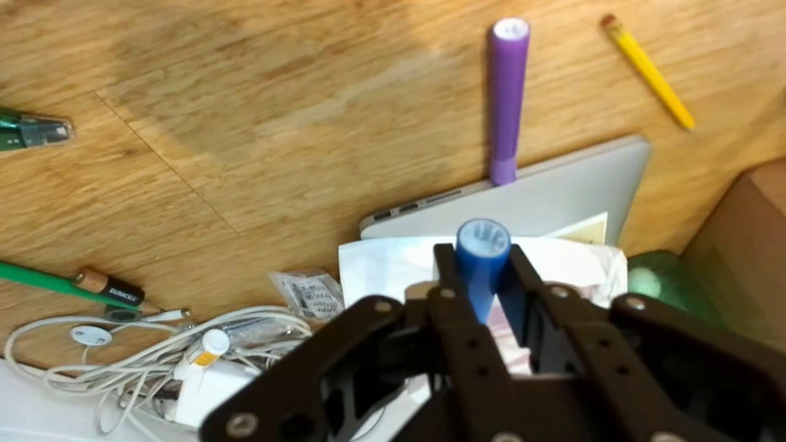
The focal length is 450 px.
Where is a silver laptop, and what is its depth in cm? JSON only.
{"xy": [571, 190], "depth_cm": 33.4}
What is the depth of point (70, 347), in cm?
40.8
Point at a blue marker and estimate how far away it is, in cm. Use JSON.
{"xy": [482, 276], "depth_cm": 15.4}
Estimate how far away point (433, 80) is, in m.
0.24
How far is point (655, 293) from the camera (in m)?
0.47
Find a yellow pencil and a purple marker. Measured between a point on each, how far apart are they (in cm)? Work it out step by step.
Yellow pencil: pixel (653, 74), depth ~ 26.5 cm
Purple marker: pixel (509, 100), depth ~ 24.7 cm
Difference across the image ~ 9.2 cm
Depth difference = 26.5 - 24.7 = 1.8 cm
Straight-line distance = sqrt(difference across the image**2 + depth difference**2) = sqrt(9.2**2 + 1.8**2) = 9.4 cm
